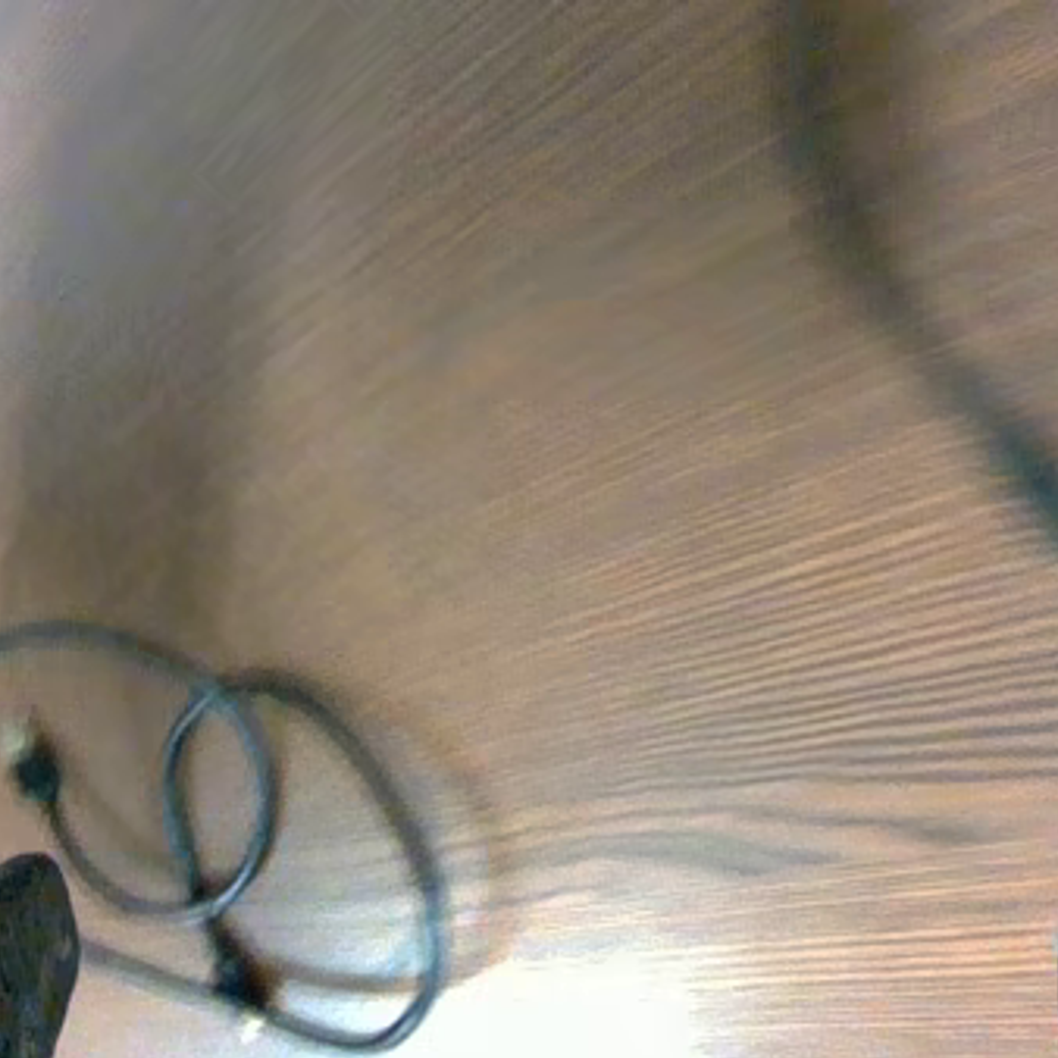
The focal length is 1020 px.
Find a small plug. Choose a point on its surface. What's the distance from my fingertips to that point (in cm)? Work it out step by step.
Where the fingertips would meet: pixel (578, 932), depth ≈ 9.5 cm
Small plug: pixel (29, 755), depth ≈ 41.4 cm
Forward = object depth − fingertip depth = 41.4 − 9.5 = 31.9 cm
Right of the fingertips ≈ -22.5 cm
Down from the fingertips ≈ 4.6 cm
Total distance = √(forward² + right² + down²) = √(31.9² + (-22.5)² + 4.6²) = 39.3 cm
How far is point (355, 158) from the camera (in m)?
0.260
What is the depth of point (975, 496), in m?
0.199
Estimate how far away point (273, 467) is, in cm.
30.1
